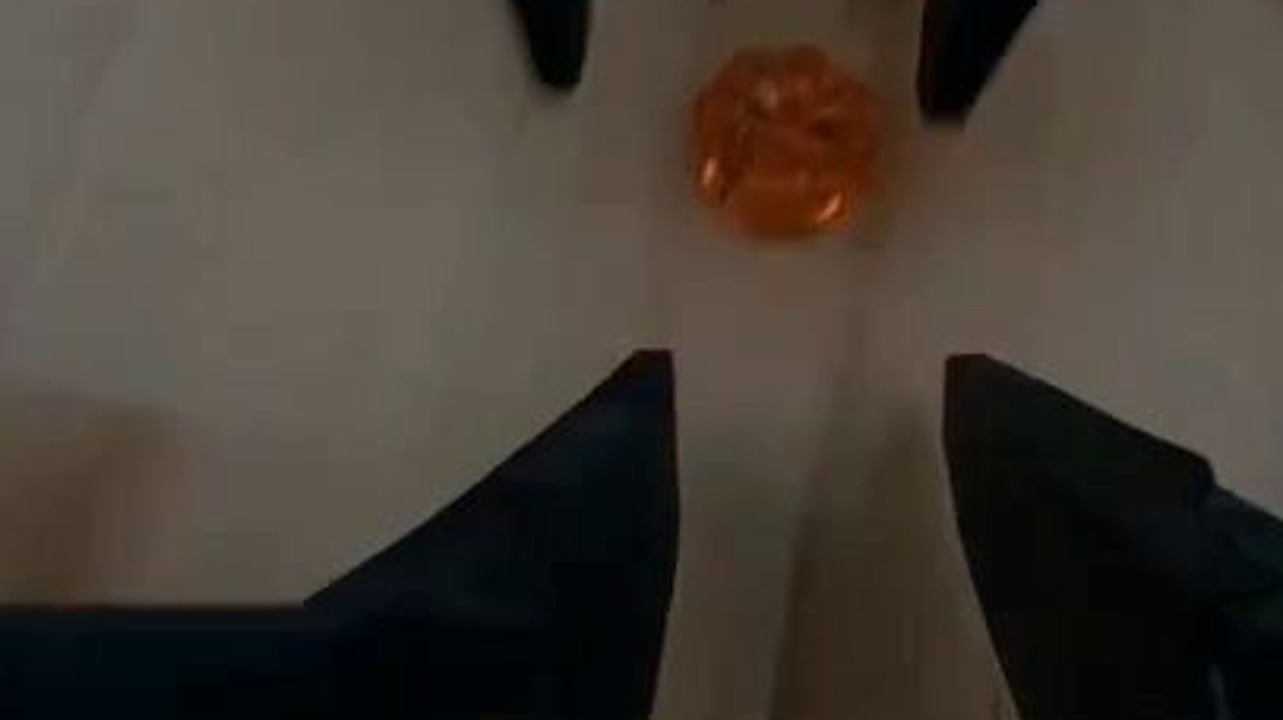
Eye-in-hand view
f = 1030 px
A grasp on the tiny orange pumpkin trinket seen at (785, 115) requires a jaw opening of about 2.3 centimetres.
